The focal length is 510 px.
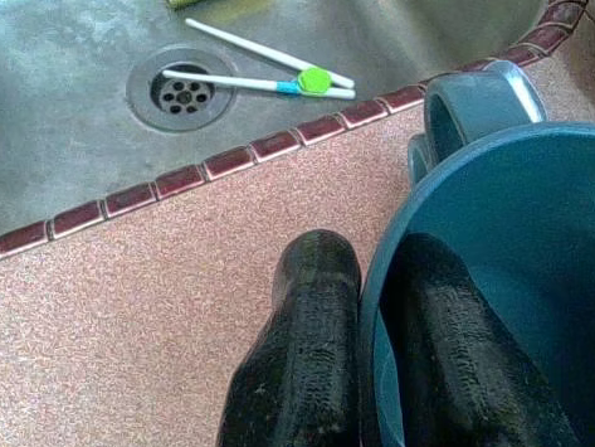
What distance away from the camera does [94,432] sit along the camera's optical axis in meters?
0.161

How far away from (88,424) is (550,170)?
0.152 meters

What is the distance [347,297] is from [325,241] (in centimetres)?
1.5

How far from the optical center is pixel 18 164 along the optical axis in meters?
0.374

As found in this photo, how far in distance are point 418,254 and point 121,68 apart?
394 millimetres

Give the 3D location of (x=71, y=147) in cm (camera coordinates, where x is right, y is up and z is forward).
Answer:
(-16.7, 5.6, 38.3)

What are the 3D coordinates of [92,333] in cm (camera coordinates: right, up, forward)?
(-6.8, -3.6, 17.3)

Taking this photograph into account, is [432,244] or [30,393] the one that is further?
[30,393]

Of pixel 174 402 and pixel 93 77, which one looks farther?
pixel 93 77

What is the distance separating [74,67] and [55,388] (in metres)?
0.318

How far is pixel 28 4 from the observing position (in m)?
0.418

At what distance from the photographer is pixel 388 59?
1.336 ft

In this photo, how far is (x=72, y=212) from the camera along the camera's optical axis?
196mm

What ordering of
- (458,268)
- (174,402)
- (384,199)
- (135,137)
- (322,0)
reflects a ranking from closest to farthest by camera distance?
(458,268) → (174,402) → (384,199) → (135,137) → (322,0)

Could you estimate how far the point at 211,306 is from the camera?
17.6cm

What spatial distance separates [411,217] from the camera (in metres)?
0.075

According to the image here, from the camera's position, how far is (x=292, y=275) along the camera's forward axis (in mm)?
74

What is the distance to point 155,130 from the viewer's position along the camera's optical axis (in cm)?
38.9

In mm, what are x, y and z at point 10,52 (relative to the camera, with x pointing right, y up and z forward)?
(-227, 136, 413)

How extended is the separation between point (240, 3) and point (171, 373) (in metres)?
0.358

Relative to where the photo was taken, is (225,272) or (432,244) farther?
(225,272)

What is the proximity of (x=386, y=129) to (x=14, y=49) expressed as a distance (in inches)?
13.73

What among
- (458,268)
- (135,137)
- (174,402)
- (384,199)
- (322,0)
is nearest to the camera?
(458,268)
